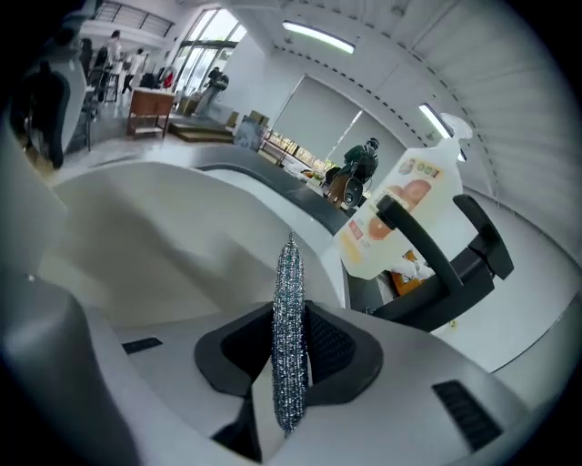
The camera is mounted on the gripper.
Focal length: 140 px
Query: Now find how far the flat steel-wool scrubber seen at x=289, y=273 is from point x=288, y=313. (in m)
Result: Somewhere around 0.029 m.
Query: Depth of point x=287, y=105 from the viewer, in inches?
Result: Around 104.8 in.
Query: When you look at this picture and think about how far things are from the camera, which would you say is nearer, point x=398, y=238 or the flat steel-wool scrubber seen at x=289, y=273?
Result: The flat steel-wool scrubber seen at x=289, y=273 is nearer the lens.
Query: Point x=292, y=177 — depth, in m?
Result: Roughly 0.437 m.
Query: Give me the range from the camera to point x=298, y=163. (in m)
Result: Depth: 3.403 m.
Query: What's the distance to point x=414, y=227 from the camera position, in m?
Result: Around 0.090 m.
